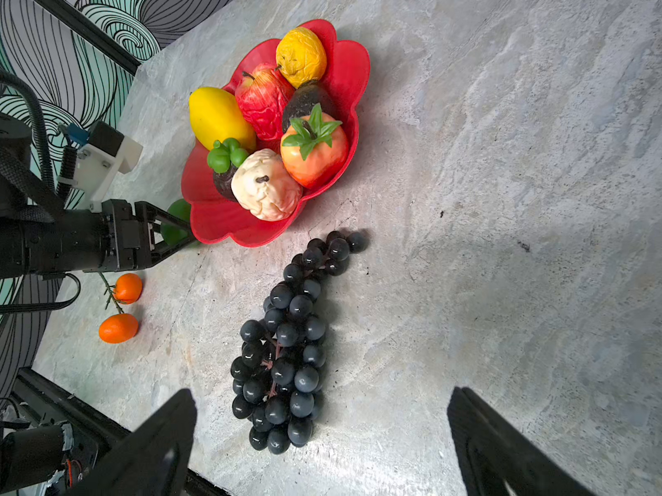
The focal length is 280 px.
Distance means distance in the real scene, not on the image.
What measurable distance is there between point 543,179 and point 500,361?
12.2 cm

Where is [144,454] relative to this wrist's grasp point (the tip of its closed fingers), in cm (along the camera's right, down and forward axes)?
(-4.2, -0.2, -2.7)

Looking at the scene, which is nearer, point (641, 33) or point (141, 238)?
point (641, 33)

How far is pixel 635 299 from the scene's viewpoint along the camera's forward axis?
0.164 m

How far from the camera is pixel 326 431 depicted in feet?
0.744

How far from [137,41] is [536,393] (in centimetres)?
98.7

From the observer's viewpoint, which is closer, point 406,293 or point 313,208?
point 406,293

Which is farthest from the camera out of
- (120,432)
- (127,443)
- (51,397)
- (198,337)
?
(51,397)

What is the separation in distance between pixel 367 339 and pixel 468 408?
14.9 cm

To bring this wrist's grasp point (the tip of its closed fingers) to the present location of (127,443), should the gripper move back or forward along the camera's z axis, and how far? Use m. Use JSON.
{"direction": "back", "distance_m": 0.028}

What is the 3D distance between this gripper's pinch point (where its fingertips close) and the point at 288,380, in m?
0.124

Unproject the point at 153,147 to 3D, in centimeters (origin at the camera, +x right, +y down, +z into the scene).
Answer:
(-35.0, -18.6, 53.5)

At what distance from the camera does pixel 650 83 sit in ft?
0.615

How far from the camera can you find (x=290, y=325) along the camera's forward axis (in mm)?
215

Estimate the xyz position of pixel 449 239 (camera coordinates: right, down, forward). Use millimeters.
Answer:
(92, -6, 221)

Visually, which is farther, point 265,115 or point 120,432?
point 120,432

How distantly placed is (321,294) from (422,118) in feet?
0.591

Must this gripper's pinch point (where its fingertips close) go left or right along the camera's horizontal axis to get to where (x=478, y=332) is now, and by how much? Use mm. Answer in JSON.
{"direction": "right", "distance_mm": 105}

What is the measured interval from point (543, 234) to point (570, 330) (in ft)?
0.190

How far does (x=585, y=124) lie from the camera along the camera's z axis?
0.199 metres

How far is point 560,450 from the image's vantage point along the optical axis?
0.532 ft

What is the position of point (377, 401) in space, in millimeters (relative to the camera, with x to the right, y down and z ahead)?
(35, 109, 215)

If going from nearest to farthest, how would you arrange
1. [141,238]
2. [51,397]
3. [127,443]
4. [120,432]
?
[127,443]
[141,238]
[120,432]
[51,397]

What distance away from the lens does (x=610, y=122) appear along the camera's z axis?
19.2cm

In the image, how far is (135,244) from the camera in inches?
10.71

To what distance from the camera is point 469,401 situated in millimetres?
86

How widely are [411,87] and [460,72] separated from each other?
0.143 ft
